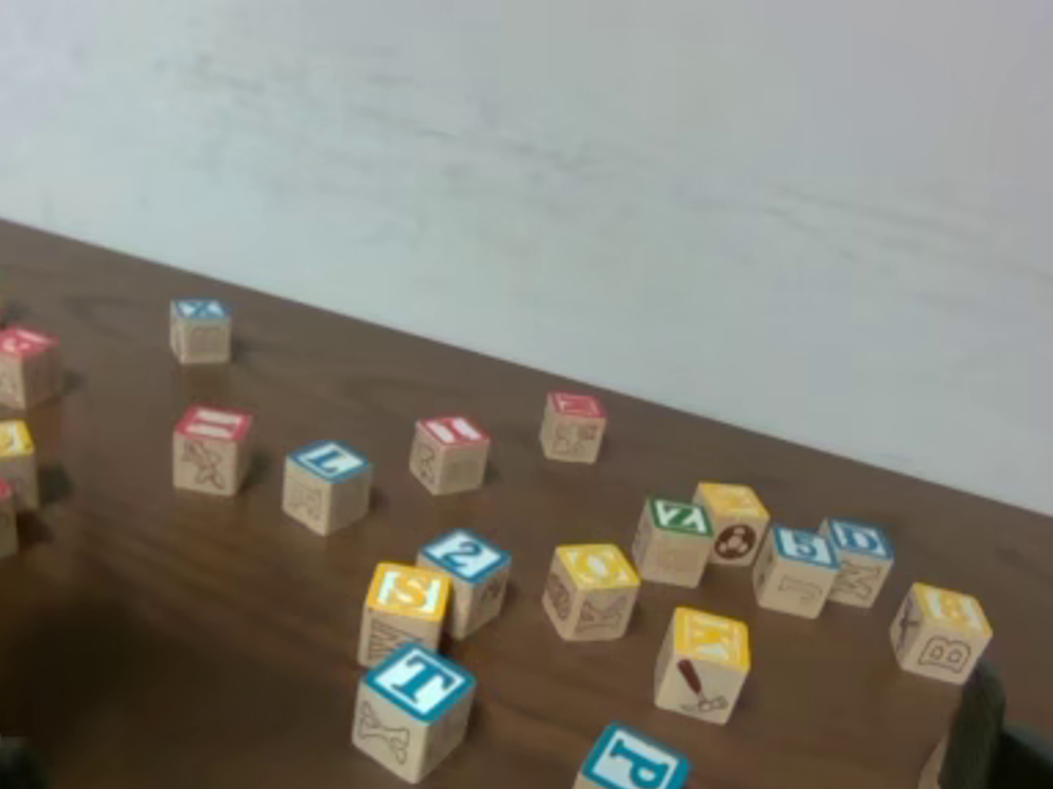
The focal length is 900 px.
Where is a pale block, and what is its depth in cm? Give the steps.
Pixel: (595, 581)
Edge pixels: (592, 545), (592, 639)
Apparent span = 639 - 545 = 94 px
Actual span ≈ 4.0 cm
Distance = focal length × actual span / apparent span = 900 × 4.0 / 94 = 38.3 cm
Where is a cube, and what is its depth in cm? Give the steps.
Pixel: (460, 553)
Edge pixels: (452, 535), (491, 619)
Apparent span = √((491 - 452)² + (619 - 535)²) = 93 px
Actual span ≈ 4.0 cm
Distance = focal length × actual span / apparent span = 900 × 4.0 / 93 = 38.7 cm
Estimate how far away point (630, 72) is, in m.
0.536
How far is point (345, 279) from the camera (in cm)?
64.8
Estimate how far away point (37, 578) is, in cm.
35.9
